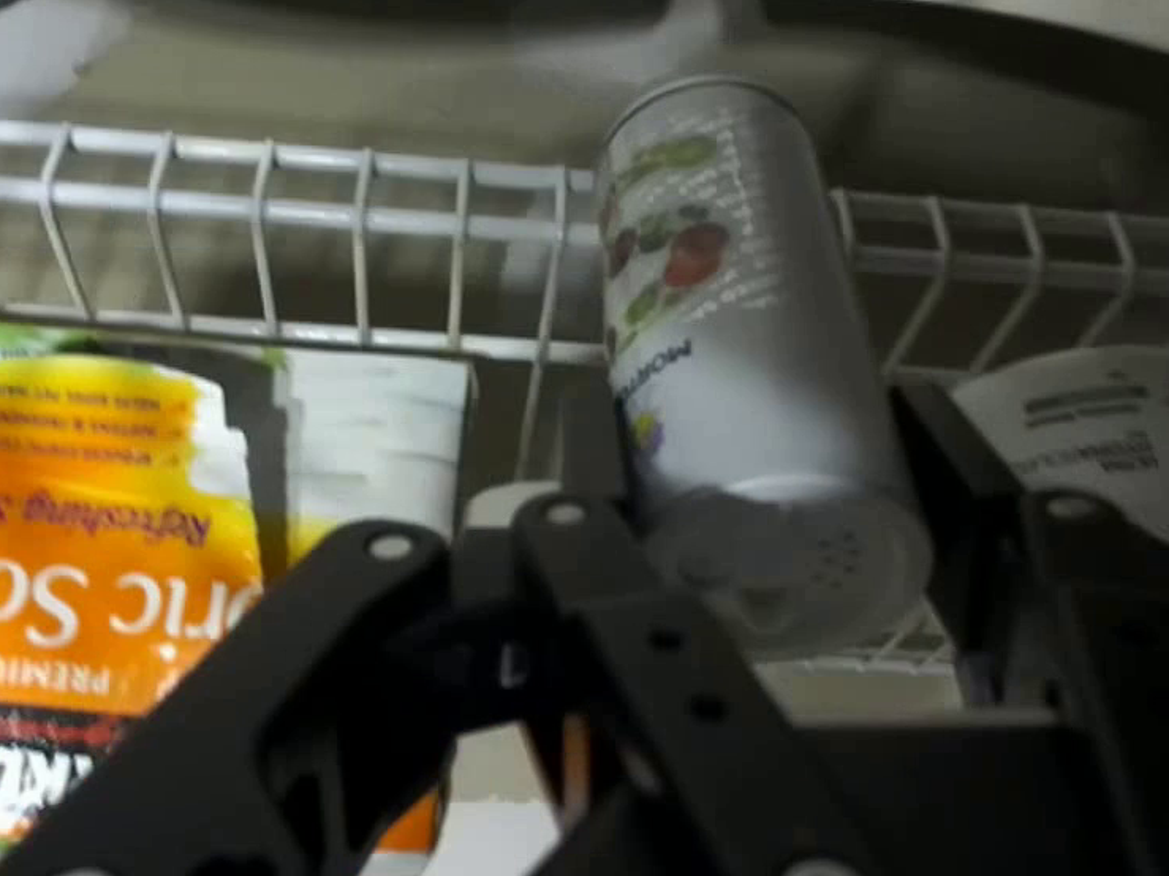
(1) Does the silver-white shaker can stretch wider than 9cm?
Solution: no
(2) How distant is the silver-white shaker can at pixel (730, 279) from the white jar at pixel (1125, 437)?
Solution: 18.1cm
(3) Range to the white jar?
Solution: 29.6cm
